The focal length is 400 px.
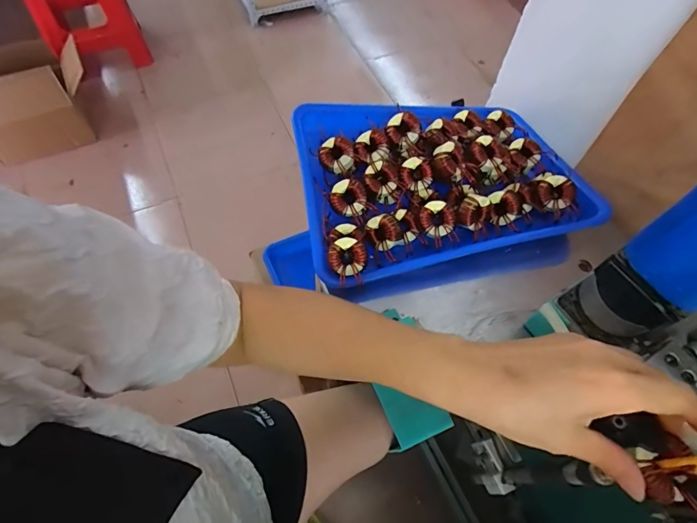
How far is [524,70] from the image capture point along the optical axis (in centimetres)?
61.1

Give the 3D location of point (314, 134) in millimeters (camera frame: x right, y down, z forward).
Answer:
(-44, -164, 516)

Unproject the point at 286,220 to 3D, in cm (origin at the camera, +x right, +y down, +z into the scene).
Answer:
(-32.0, -21.1, 206.9)

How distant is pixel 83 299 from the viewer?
205mm

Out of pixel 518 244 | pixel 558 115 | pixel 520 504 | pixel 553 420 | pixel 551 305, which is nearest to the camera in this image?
pixel 553 420

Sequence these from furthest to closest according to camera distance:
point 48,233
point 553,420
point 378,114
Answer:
1. point 378,114
2. point 553,420
3. point 48,233

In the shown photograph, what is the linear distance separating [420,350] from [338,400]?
39.7 cm

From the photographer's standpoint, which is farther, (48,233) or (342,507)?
(342,507)

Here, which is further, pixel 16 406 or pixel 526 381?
pixel 526 381

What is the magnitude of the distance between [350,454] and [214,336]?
1.286 feet

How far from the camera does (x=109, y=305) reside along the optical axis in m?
0.21

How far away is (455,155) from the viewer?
1.475 feet

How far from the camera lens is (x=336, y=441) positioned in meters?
0.59

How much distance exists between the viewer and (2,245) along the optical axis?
0.573 feet

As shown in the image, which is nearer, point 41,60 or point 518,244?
point 518,244

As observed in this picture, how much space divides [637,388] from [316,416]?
0.47m

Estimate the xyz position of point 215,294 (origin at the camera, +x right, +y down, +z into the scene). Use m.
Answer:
(-0.098, 0.024, 0.293)

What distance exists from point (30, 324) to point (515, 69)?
0.67 metres

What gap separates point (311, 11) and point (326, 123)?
2265mm

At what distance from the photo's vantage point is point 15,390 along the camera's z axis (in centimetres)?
19.0

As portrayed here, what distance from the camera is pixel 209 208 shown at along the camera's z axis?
6.497ft

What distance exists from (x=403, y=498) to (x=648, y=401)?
103.4 centimetres

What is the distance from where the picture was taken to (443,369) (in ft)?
0.85
